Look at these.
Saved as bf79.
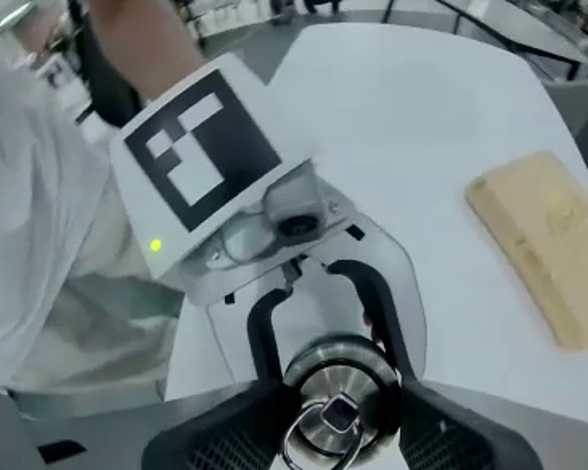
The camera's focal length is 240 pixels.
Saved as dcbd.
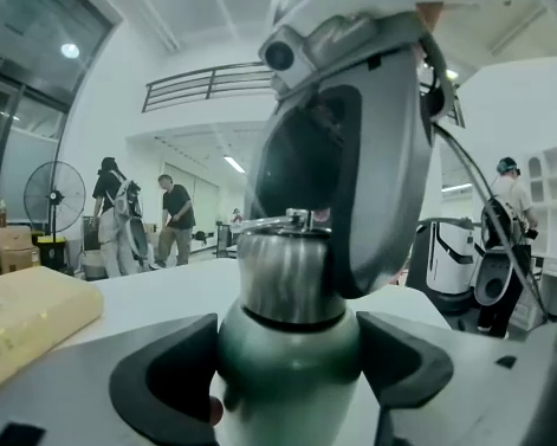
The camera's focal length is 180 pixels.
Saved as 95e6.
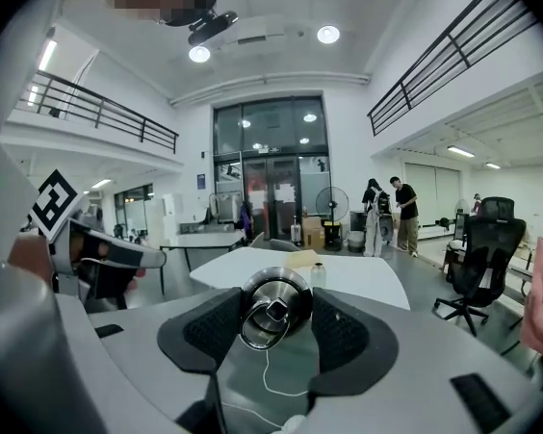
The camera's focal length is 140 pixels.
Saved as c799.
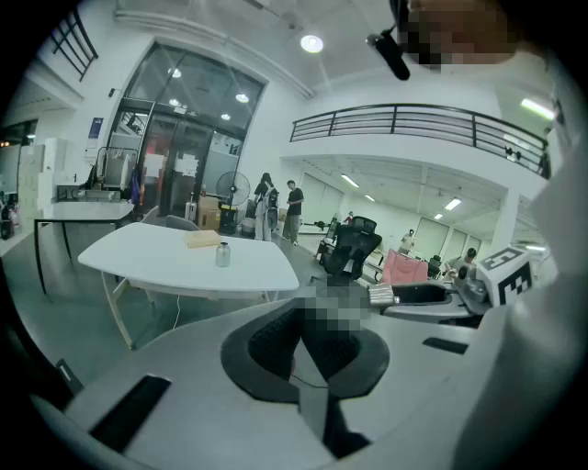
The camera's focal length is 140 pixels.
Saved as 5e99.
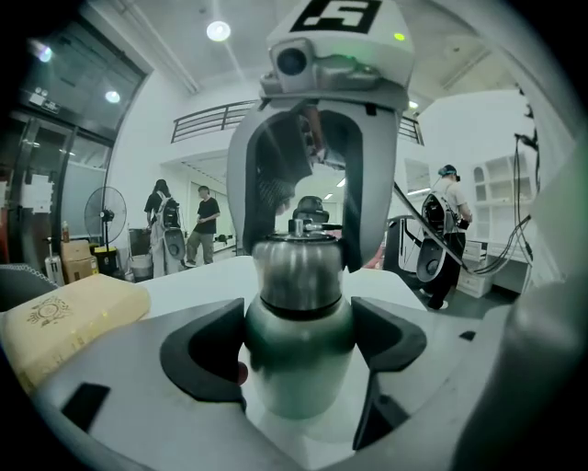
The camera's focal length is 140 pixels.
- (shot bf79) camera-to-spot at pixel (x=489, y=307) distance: 0.194 meters.
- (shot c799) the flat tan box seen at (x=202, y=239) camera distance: 0.742 meters.
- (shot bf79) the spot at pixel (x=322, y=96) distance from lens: 0.387 meters.
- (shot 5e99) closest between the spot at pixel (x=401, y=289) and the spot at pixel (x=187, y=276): The spot at pixel (x=401, y=289).
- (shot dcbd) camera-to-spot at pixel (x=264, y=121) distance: 2.402 meters.
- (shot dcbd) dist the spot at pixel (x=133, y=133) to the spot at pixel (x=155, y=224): 1.962 meters.
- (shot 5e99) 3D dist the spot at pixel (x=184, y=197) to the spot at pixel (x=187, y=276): 4.290 meters.
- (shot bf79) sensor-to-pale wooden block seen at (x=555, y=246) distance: 0.169 meters.
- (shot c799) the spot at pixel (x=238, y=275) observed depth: 0.613 meters.
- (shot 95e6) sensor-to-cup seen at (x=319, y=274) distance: 0.600 meters.
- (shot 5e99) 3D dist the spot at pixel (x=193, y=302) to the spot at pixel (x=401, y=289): 0.435 meters.
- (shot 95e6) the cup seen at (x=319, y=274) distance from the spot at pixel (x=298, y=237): 2.931 meters.
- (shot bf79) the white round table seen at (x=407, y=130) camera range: 0.322 meters.
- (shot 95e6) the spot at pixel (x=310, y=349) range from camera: 0.883 meters.
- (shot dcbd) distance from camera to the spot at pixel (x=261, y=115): 2.399 meters.
